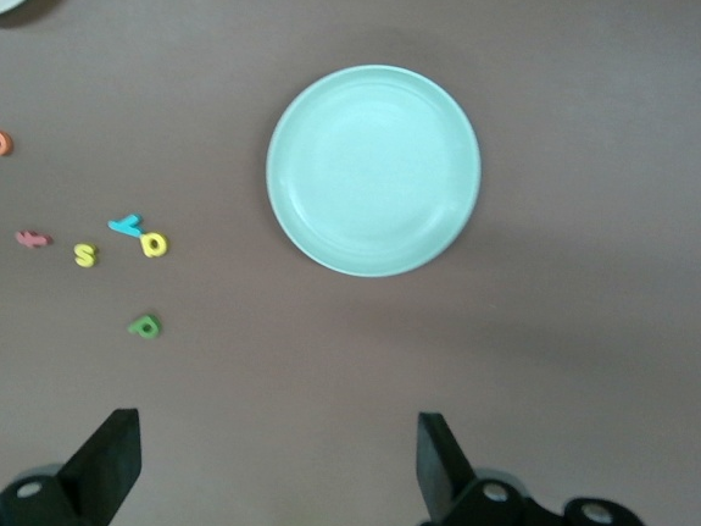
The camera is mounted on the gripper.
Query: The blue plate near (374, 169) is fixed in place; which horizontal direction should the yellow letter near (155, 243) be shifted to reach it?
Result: right
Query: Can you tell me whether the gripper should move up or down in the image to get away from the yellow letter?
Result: down
